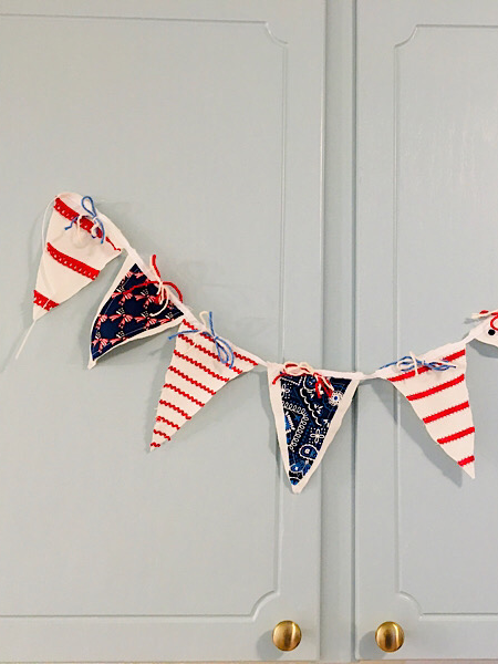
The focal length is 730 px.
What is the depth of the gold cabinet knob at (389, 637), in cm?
100.7
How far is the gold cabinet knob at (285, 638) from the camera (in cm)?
100.6
